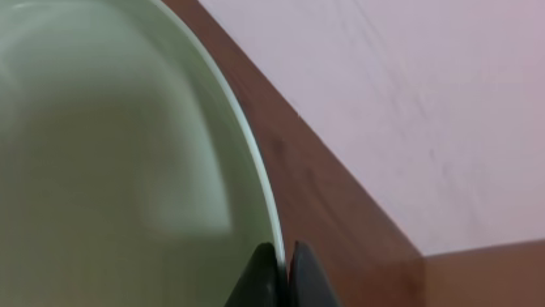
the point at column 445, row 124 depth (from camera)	57.3 cm
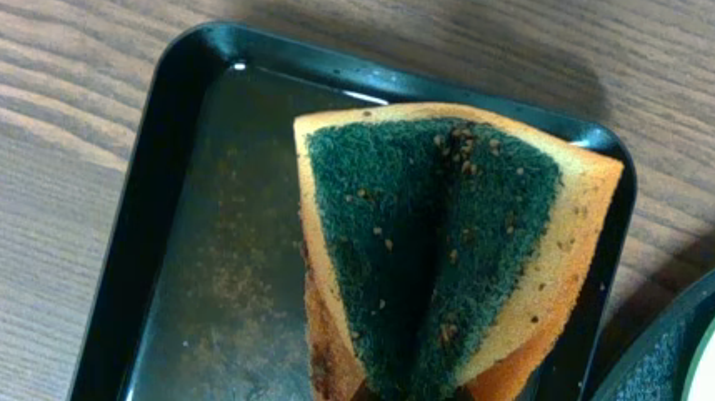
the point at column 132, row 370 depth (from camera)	24.1 cm
